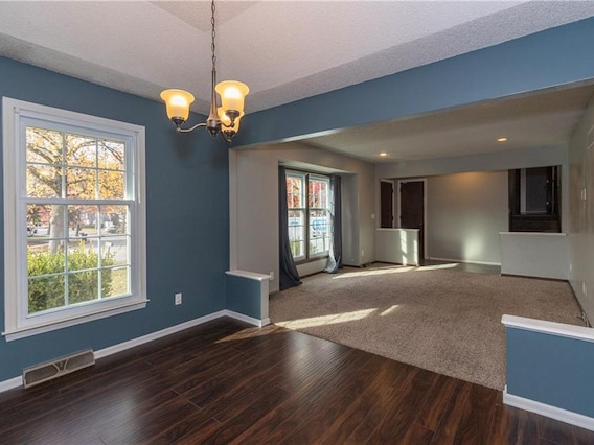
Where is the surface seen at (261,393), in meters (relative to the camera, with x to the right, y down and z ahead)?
(-0.26, 1.29, 2.27)

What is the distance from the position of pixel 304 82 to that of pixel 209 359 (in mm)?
2697

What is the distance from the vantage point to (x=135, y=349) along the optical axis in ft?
9.89

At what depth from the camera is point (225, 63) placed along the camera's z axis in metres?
2.53

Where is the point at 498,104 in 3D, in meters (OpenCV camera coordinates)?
(2.31, -1.35, 3.42)

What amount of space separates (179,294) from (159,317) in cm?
31

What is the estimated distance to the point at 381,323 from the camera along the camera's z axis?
3.60 meters

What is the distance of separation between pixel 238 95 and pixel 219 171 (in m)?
2.19

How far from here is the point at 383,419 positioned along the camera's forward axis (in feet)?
6.42

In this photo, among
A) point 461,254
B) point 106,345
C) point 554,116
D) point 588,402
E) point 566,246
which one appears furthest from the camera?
point 461,254

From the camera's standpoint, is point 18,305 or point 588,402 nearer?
point 588,402

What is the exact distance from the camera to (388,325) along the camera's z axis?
139 inches

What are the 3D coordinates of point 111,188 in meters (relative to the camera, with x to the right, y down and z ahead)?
(-1.82, -0.33, 2.98)

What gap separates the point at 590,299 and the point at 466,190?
4.87m

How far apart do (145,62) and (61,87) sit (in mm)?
797

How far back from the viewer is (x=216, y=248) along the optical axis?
3.87 meters

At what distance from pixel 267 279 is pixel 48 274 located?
6.78 ft

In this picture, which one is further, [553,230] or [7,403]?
[553,230]

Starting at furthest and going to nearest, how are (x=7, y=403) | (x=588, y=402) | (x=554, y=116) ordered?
1. (x=554, y=116)
2. (x=7, y=403)
3. (x=588, y=402)

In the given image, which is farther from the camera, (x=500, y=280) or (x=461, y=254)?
(x=461, y=254)

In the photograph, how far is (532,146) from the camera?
5.55 metres

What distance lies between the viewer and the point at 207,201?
12.2 ft

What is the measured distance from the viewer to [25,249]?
96.7 inches
